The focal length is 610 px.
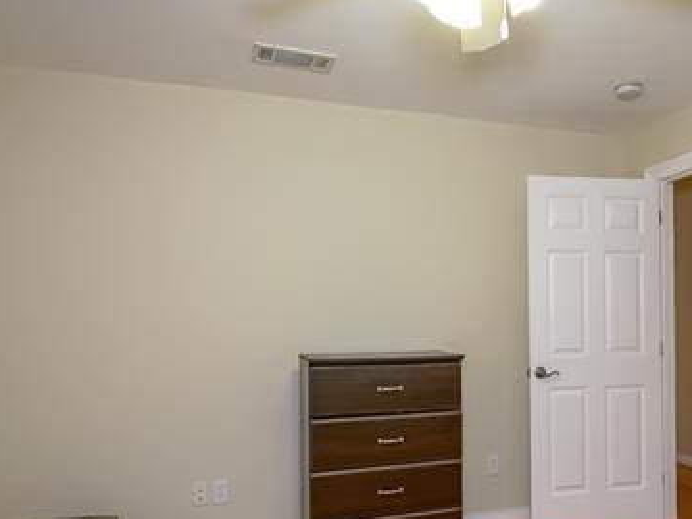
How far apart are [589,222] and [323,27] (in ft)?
5.90

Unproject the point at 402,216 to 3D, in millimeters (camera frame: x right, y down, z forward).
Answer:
(337, -244, 3486)

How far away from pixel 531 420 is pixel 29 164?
2.82m

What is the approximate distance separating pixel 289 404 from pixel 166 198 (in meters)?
1.22

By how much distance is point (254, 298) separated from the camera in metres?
3.30

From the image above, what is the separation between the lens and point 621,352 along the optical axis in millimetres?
3277

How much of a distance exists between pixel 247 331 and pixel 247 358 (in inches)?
5.5

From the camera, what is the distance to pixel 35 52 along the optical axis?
9.80ft

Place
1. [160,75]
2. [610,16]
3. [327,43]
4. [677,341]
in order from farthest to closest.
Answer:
[677,341] → [160,75] → [327,43] → [610,16]

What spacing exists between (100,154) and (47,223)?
1.35 feet

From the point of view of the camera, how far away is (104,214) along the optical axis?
3.21m

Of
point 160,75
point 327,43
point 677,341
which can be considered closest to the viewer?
point 327,43

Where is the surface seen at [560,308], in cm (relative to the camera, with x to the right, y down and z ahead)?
(121, 28, 327)

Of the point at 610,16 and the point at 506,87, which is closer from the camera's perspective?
the point at 610,16

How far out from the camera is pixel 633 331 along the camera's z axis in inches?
130

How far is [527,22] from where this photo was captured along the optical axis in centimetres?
241

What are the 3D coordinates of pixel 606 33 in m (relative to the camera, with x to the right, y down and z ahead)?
(1.08, -0.94, 2.43)

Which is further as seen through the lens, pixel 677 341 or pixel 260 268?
pixel 677 341

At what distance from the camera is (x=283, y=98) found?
3.41m

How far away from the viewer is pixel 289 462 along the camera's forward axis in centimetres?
324

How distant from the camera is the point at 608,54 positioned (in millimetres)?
2628

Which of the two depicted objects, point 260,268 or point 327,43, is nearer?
point 327,43

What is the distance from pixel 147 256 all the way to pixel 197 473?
1.12m
